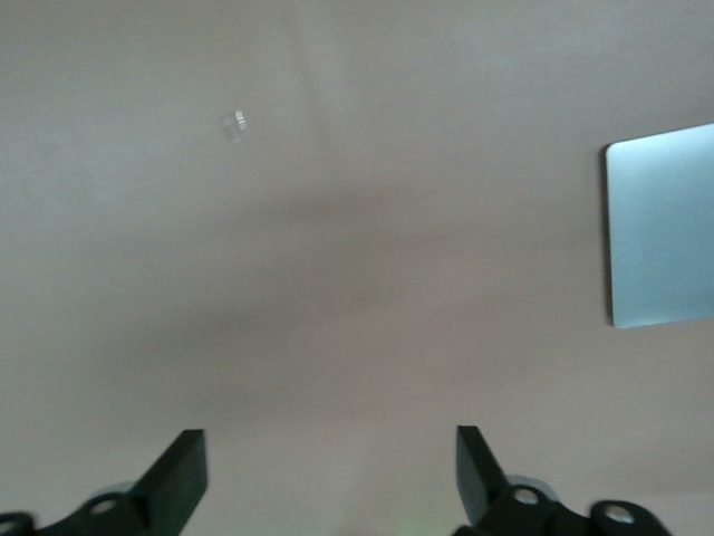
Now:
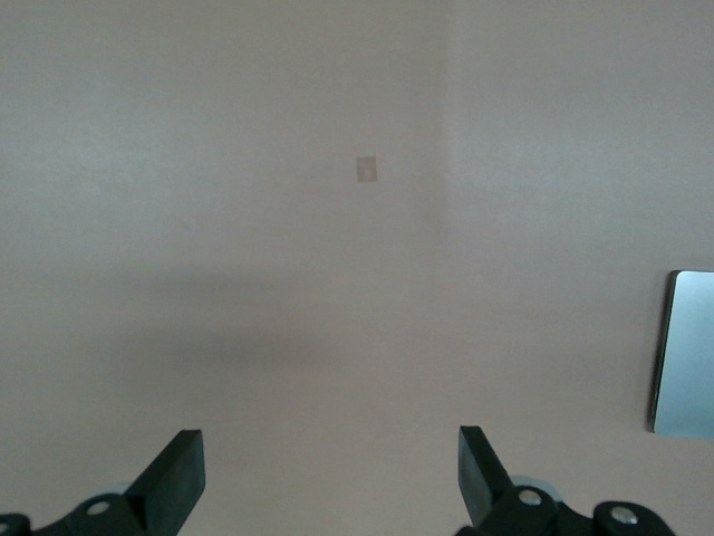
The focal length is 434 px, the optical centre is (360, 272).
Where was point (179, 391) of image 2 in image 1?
[144, 380]
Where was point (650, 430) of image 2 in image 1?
[611, 324]
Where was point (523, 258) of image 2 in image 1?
[428, 176]
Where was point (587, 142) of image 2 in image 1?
[467, 21]
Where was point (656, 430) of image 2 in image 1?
[616, 324]
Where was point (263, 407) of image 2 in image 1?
[221, 379]
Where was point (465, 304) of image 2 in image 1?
[379, 240]
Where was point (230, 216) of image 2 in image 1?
[124, 210]
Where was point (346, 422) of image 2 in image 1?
[299, 378]
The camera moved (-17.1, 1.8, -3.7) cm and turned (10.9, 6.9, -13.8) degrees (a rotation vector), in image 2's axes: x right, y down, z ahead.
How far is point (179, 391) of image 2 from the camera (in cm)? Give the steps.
Match in image 1: (144, 380)
Lens distortion: small
With the camera's turn undone = (144, 380) rotated by (-10.9, -6.9, 13.8) degrees = (25, 414)
Parallax in x = 25 - 179 = -154 px
Pixels from centre = 25 - 360 = -335 px
Depth = (focal length · move right - pixels from centre · move ahead) / parallax = (434 · (-17.1) - (-335) · (-3.7)) / (-154) = (-7421.4 - 1239.5) / (-154) = -8660.9 / (-154) = 56.2 cm
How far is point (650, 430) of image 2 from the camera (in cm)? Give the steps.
Match in image 1: (611, 324)
Lens distortion: small
With the camera's turn undone = (611, 324) rotated by (-10.9, -6.9, 13.8) degrees = (528, 458)
Parallax in x = 528 - 650 = -122 px
Pixels from centre = 528 - 360 = 168 px
Depth = (focal length · move right - pixels from centre · move ahead) / parallax = (434 · (-17.1) - 168 · (-3.7)) / (-122) = (-7421.4 - (-621.6)) / (-122) = -6799.8 / (-122) = 55.7 cm
